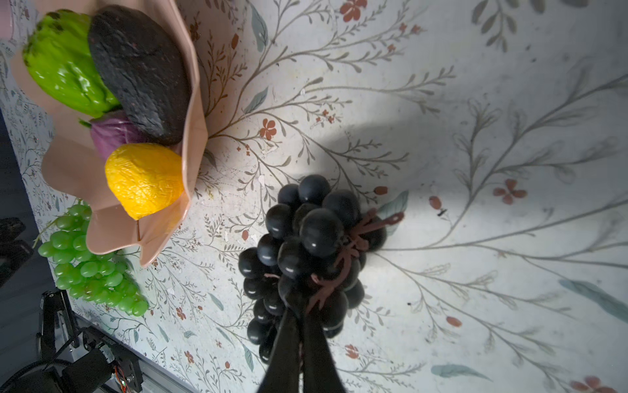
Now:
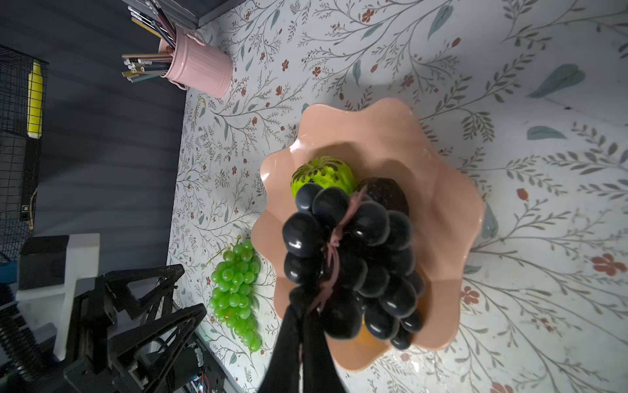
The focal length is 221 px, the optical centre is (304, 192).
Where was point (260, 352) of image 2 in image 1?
[149, 313]
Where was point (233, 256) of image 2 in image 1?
[70, 220]
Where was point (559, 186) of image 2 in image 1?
out of view
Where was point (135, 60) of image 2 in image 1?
out of view
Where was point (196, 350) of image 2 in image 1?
[102, 348]
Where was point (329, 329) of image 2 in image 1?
on the gripper
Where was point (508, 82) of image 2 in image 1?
out of view
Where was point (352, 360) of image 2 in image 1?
[151, 252]
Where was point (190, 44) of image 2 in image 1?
out of view
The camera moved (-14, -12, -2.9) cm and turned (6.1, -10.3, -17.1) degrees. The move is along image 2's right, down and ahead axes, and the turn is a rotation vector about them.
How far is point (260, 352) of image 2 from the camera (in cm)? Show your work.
In image 1: (149, 313)
Lens distortion: small, but non-square pixels can throw off triangulation
Depth by eye ≈ 38.7 cm
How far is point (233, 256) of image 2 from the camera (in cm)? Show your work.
In image 1: (70, 220)
Lens distortion: small
Without the rotation = (70, 220) rotated by (-6.1, 10.3, 17.1) degrees = (139, 183)
Disparity in x = 139 - 233 = -94 px
Pixels from centre = 139 - 304 = -165 px
Depth = (focal length · move right - pixels from centre · move ahead) / disparity = (221 · (-14) - (-165) · (-2.9)) / (-94) = (-3094 - 478.5) / (-94) = -3572.5 / (-94) = 38.0 cm
